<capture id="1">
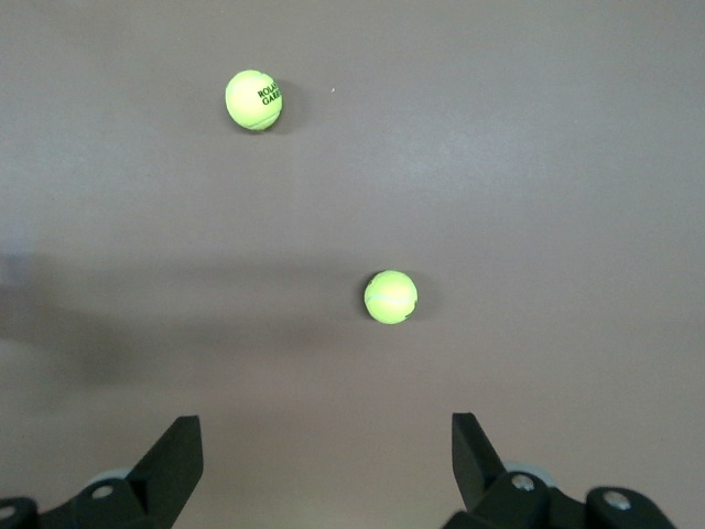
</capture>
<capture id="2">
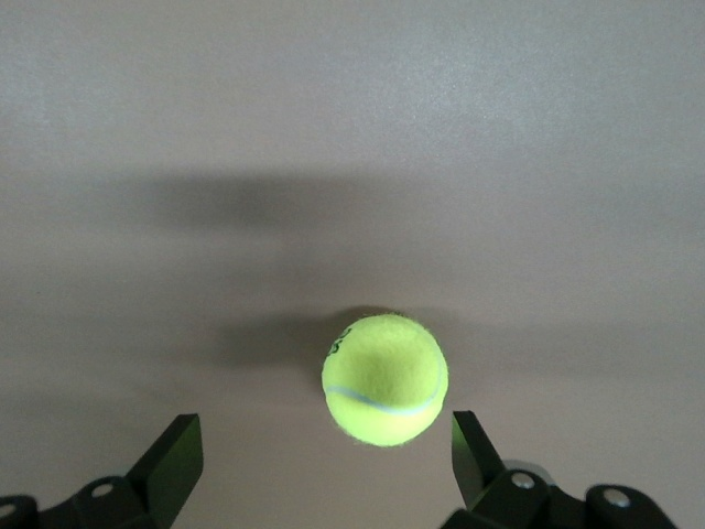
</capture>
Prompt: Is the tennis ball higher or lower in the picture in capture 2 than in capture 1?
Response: lower

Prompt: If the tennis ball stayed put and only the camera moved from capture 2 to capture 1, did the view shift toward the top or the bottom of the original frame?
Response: the bottom

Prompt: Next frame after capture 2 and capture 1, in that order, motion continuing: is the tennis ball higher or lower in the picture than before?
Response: higher

